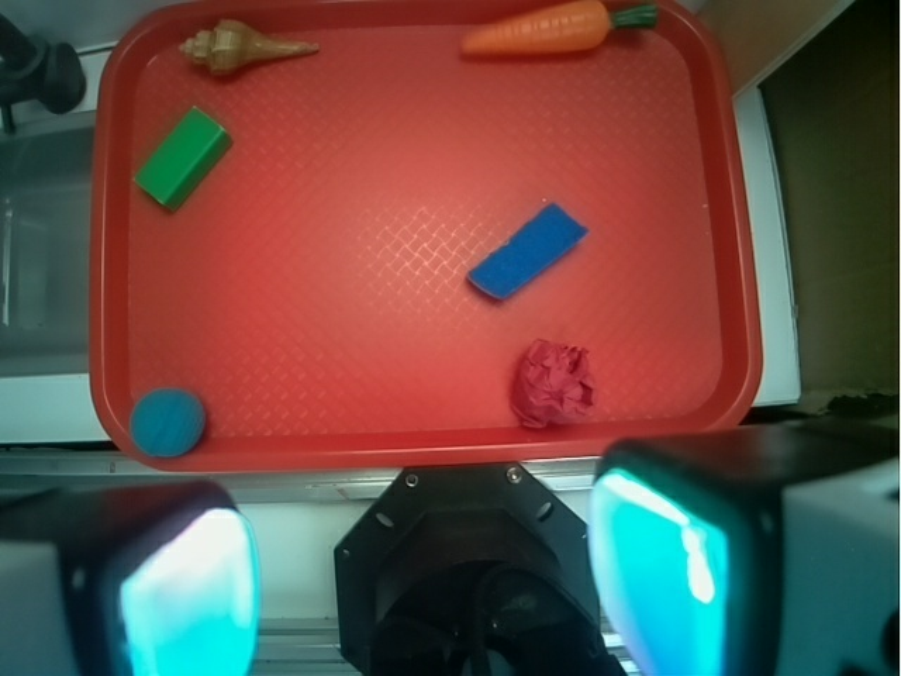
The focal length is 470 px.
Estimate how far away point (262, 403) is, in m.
0.284
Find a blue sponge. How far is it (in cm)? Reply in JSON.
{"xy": [552, 233], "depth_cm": 28.1}
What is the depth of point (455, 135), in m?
0.297
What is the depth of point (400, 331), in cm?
28.8
